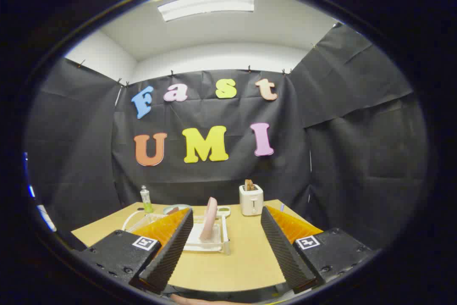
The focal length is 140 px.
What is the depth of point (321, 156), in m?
0.91
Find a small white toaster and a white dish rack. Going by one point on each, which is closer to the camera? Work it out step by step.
Small white toaster: pixel (251, 200), depth: about 69.9 cm
White dish rack: pixel (206, 239), depth: about 42.6 cm
Depths: 42.6 < 69.9
Closer to the camera: white dish rack
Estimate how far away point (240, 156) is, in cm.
107.2
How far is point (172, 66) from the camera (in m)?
1.09
